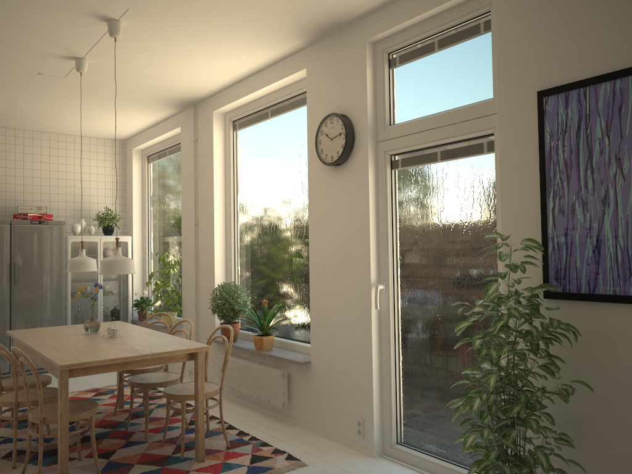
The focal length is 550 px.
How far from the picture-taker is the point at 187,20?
364 centimetres

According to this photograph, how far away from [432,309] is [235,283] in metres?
2.54

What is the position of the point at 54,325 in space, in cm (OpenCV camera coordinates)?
(-303, 107, 635)

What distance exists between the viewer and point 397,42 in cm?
353

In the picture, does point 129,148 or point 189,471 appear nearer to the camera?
point 189,471

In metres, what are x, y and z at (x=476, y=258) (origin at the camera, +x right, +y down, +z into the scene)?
(0.90, 0.14, 3.08)

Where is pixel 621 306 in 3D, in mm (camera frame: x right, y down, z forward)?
(1311, 316, 2352)

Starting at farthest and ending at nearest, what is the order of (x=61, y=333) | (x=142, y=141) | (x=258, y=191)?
(x=142, y=141) > (x=258, y=191) > (x=61, y=333)

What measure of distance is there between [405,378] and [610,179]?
1767mm

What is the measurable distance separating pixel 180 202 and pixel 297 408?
3.15 metres

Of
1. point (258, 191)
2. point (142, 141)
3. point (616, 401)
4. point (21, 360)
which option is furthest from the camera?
point (142, 141)

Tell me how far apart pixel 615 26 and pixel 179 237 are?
510 centimetres

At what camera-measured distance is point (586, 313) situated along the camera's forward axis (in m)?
2.47

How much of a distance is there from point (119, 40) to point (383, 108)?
1.98m

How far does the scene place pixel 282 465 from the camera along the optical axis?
11.3 ft

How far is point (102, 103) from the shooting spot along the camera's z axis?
5617 mm

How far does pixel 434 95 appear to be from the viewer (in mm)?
3327

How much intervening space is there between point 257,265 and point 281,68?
1769 millimetres

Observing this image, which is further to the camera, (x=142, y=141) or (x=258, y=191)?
(x=142, y=141)

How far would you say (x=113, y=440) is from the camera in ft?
12.9

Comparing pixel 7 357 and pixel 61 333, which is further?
pixel 61 333

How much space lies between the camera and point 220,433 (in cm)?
407

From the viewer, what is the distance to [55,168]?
690 centimetres
